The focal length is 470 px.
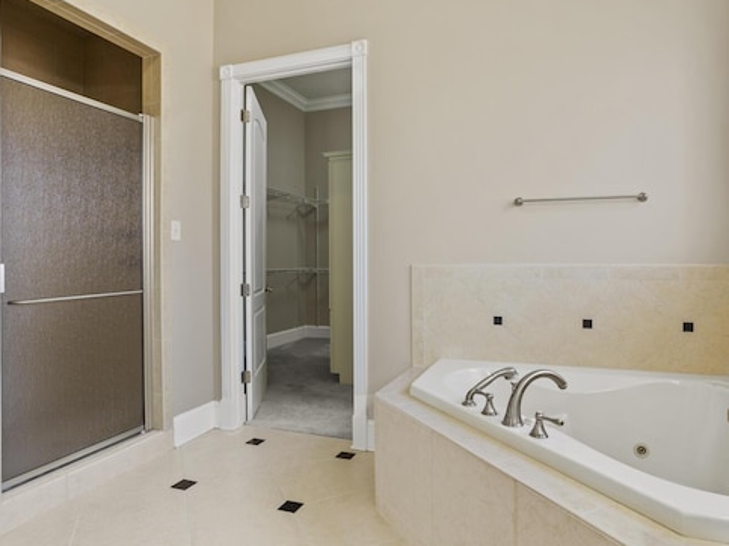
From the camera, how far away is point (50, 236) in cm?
216

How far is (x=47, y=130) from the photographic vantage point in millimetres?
2140

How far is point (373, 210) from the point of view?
266 cm

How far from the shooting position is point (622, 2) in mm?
2231

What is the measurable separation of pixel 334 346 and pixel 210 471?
73.6 inches

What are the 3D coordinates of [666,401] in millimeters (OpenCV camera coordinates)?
(1295, 553, 1973)

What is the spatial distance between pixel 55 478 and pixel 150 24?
228 centimetres

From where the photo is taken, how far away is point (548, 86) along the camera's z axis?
2349 millimetres

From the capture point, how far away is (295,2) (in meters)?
2.85

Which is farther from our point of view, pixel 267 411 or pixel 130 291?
pixel 267 411

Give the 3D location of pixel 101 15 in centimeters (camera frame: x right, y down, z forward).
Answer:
(-123, -121, 226)

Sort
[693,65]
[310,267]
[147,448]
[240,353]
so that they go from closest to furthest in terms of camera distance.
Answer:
1. [693,65]
2. [147,448]
3. [240,353]
4. [310,267]

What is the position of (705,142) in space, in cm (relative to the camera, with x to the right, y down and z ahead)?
(157, -60, 212)

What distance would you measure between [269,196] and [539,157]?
12.3 feet

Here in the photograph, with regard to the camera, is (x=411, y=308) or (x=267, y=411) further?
(x=267, y=411)

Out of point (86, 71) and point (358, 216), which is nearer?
point (358, 216)

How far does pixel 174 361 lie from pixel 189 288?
1.41ft

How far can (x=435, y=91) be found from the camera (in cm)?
254

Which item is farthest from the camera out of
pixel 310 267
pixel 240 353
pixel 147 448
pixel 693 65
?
pixel 310 267

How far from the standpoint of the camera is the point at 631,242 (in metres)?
2.23

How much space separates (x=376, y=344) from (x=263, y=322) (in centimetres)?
119

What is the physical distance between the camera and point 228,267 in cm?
296

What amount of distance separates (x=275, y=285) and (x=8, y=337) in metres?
3.80
